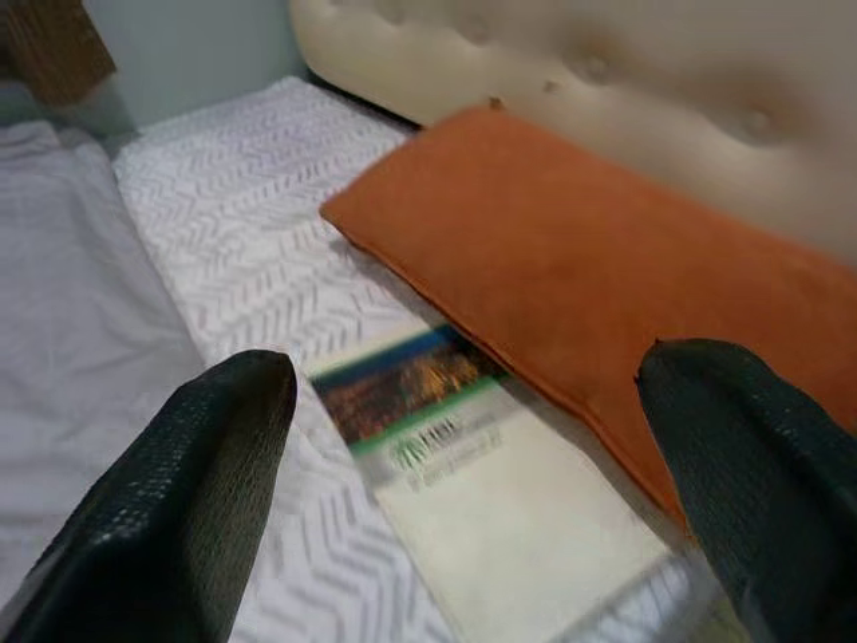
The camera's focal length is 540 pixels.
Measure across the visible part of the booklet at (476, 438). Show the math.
True size ≈ 27.0 cm
Opposite edges: (413, 331), (582, 618)
Size in pixels = √((582 - 413)² + (618 - 331)²) = 333 px
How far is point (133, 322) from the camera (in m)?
0.523
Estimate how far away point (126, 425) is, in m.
0.426
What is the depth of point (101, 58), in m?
0.754
